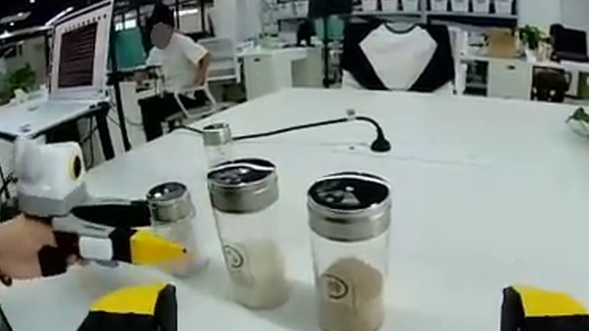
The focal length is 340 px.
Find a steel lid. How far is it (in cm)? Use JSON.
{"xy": [347, 203], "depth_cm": 19.5}
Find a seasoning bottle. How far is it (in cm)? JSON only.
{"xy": [241, 184], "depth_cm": 22.4}
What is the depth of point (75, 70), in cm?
66.4
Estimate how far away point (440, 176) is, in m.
0.493
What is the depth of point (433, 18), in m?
4.613
